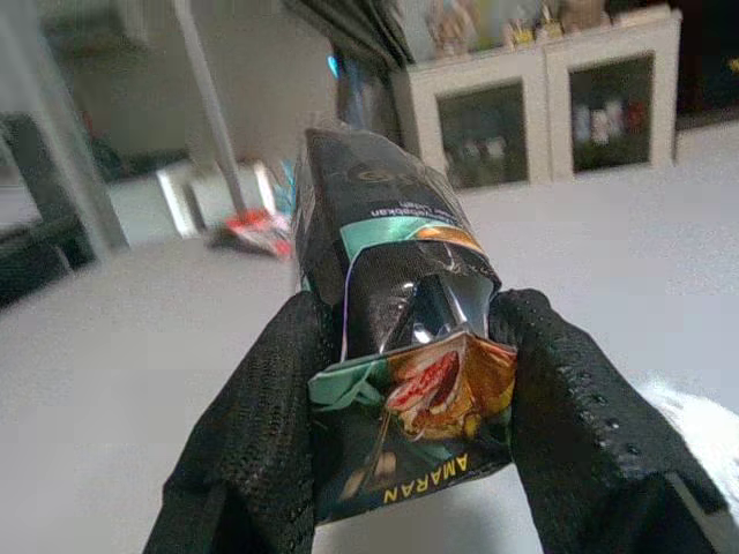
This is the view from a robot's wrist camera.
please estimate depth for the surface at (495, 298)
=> 3.5 in
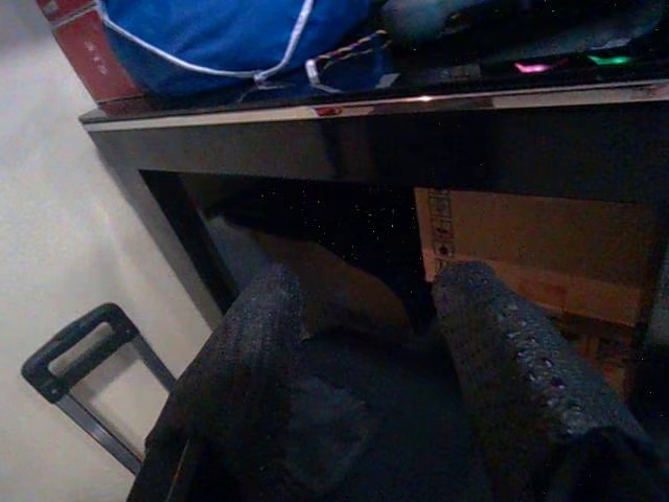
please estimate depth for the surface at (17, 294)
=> 20.9 in
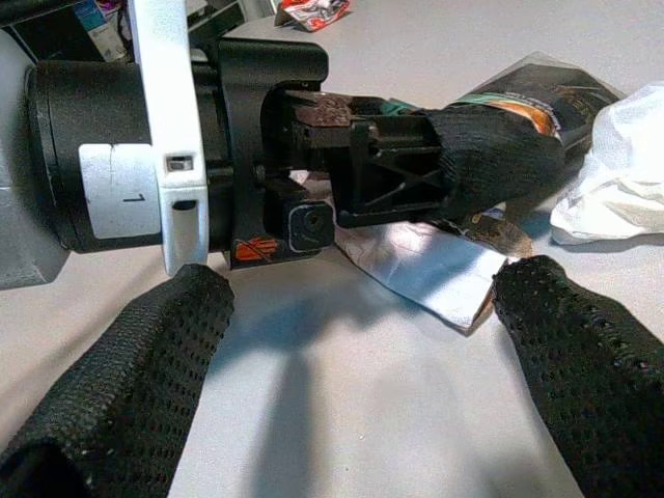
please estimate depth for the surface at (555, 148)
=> 5.2 in
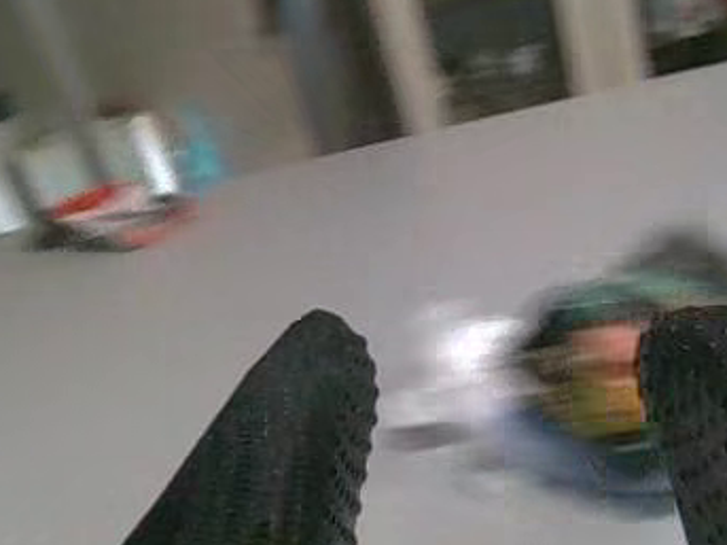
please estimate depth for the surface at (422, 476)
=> 10.1 in
